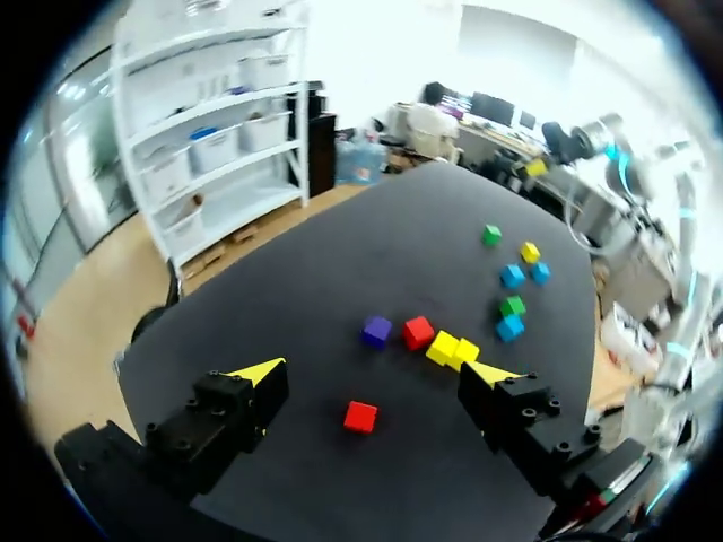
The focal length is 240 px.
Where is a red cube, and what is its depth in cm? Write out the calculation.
Pixel: (418, 332)
Edge pixels: (412, 320), (424, 346)
Span in pixels = √((424 − 412)² + (346 − 320)²) = 29 px
Real span ≈ 3.9 cm
Distance from the camera = focal length × real span / span in pixels = 240 × 3.9 / 29 = 32.3 cm
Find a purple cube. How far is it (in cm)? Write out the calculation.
Pixel: (375, 333)
Edge pixels: (370, 345), (382, 317)
Span in pixels = √((382 − 370)² + (345 − 317)²) = 30 px
Real span ≈ 4.1 cm
Distance from the camera = focal length × real span / span in pixels = 240 × 4.1 / 30 = 32.8 cm
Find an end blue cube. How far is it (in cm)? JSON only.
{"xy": [540, 271], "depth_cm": 41.7}
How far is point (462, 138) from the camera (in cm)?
248.5
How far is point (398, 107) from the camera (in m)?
2.36
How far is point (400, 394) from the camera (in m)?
0.27
